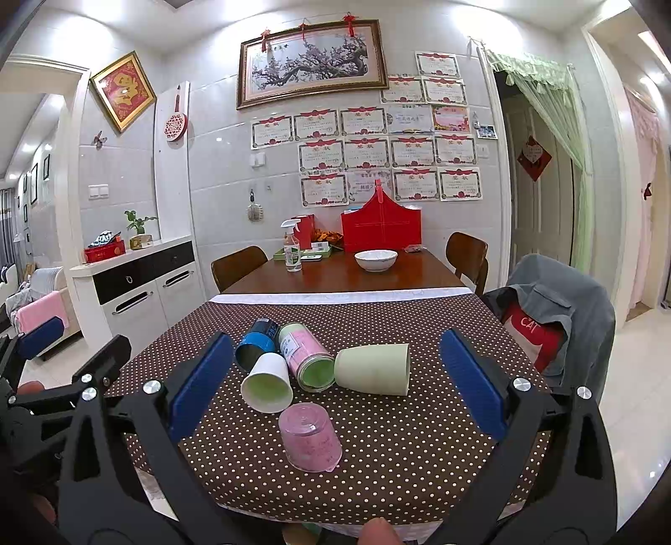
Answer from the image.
closest to cam between the spot at pixel (x=230, y=422) and the spot at pixel (x=334, y=244)?
spot at pixel (x=230, y=422)
is the spot at pixel (x=235, y=325) behind the spot at pixel (x=505, y=110) depth-wise
Yes or no?
No.
How far from the camera would you say the spot at pixel (x=202, y=150) is? Use m. Just the number.
1.52
Estimate how far the spot at pixel (x=202, y=150) lies from the spot at pixel (x=235, y=325) in the physical scene. Use m. Just the number.
1.47
